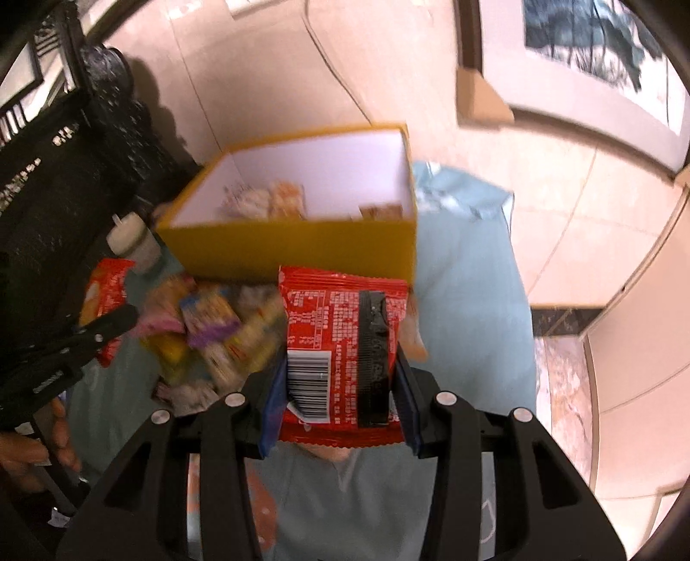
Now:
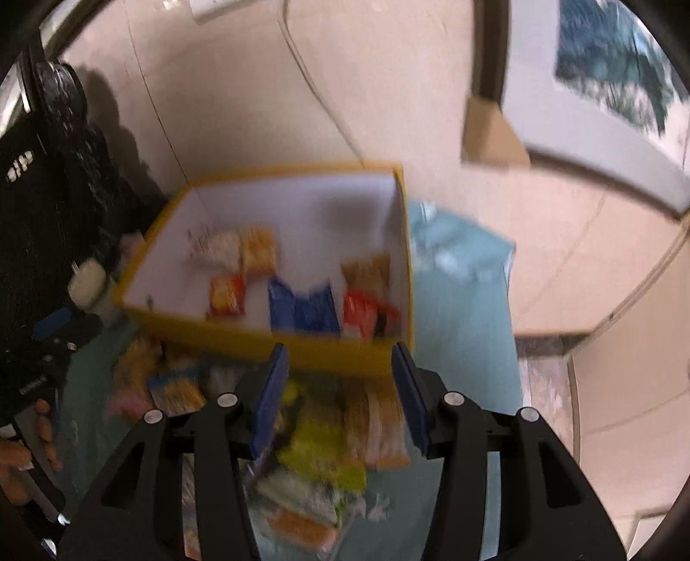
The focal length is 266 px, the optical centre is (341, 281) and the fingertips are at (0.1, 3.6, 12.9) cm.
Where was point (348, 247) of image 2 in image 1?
[364, 196]
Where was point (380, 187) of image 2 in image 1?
[389, 143]
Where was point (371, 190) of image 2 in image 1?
[382, 147]
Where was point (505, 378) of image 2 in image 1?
[513, 299]
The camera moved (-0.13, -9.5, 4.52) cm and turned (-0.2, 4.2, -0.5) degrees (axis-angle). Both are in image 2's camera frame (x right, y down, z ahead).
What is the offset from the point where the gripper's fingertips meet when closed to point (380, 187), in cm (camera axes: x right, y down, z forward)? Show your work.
Same point in image 1: (389, 143)
Lens distortion: too large to triangulate
Estimated depth ≈ 32.5 cm
Right of the camera ≈ 4.9 cm
Down from the camera ≈ -12.2 cm
Offset = (right, down, depth) - fingertips = (4.9, -12.2, 32.5) - (0.1, 3.6, 12.9) = (4.8, -15.8, 19.6) cm
Would closing now pinch that exact spot? no
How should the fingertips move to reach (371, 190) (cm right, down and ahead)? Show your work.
Same point in image 1: (382, 147)
Lens distortion: too large to triangulate
Estimated depth ≈ 33.0 cm
Right of the camera ≈ 3.9 cm
Down from the camera ≈ -12.0 cm
Offset = (right, down, depth) - fingertips = (3.9, -12.0, 33.0) - (0.1, 3.6, 12.9) = (3.8, -15.6, 20.1) cm
Would closing now pinch that exact spot? no
